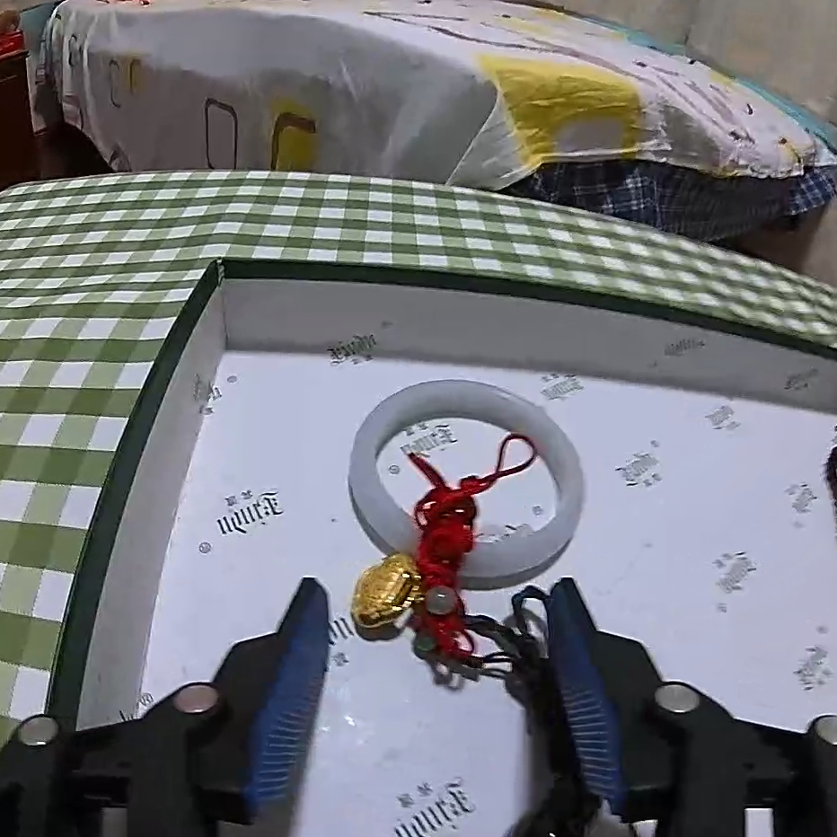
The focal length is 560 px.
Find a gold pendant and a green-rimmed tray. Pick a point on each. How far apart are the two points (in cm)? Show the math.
Gold pendant: at (390, 589), depth ≈ 12.9 cm
Green-rimmed tray: at (142, 451), depth ≈ 12.0 cm
Gap across the image ≈ 6.8 cm
Depth gap = 12.9 - 12.0 = 0.9 cm
Distance = sqrt(gap across the image^2 + depth gap^2) = sqrt(6.8^2 + 0.9^2) = 6.9 cm
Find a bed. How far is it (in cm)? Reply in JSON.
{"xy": [402, 83], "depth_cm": 37.0}
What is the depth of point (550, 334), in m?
0.194
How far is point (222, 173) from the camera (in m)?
0.331
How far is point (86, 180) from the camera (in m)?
0.309
